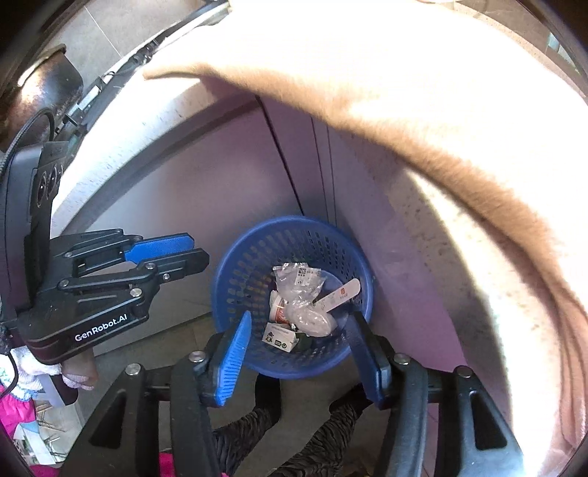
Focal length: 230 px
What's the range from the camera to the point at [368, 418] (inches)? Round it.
27
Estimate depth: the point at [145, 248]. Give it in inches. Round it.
5
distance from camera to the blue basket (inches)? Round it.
16
